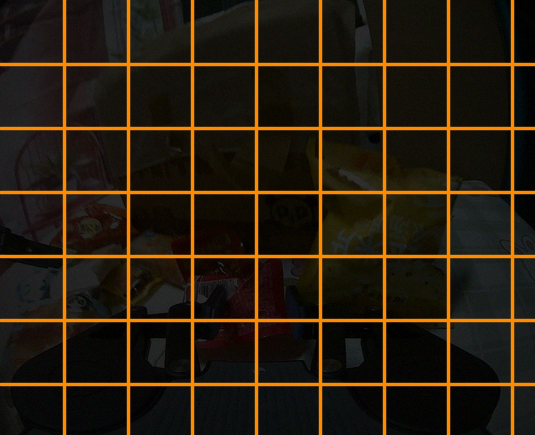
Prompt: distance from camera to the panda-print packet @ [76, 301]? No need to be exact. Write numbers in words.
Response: seventeen centimetres

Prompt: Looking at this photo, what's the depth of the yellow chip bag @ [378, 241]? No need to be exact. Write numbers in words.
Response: thirteen centimetres

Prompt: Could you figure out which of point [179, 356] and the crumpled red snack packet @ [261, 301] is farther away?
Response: the crumpled red snack packet @ [261, 301]

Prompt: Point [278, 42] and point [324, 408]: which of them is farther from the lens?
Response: point [278, 42]

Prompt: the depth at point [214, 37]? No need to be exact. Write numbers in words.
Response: fifteen centimetres

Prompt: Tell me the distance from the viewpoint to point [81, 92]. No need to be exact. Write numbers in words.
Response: sixty-nine centimetres

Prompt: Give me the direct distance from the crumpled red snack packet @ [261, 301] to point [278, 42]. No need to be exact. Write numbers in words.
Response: eighteen centimetres

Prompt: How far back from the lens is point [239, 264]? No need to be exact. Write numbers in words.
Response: twenty-two centimetres

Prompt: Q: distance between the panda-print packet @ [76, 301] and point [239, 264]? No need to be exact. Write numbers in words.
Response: fifteen centimetres

